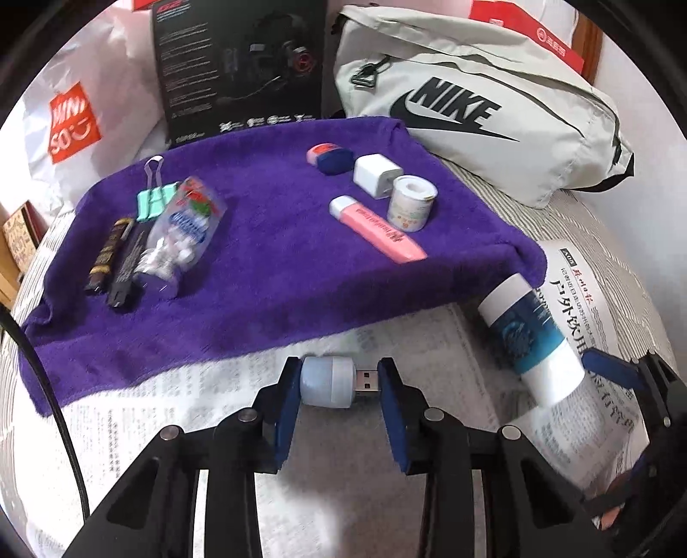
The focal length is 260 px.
**Question:** Not the pixel distance, the real one: how far is the purple towel at pixel [266, 274] from the newspaper at pixel [386, 493], in centimetres? Leave out the unit.
**Answer:** 13.5

**Question:** Quick one: depth of the newspaper at pixel [386, 493], in centimetres? Leave out the unit.
**Answer:** 9.5

**Question:** How far is the purple towel at pixel [266, 274] from where the picture was taken, in centimetres? Leave out the unit.
**Answer:** 15.3

